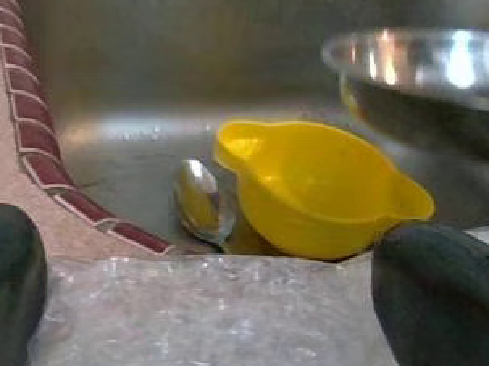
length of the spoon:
0.053 meters
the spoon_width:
0.034 meters
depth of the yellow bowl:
0.395 meters
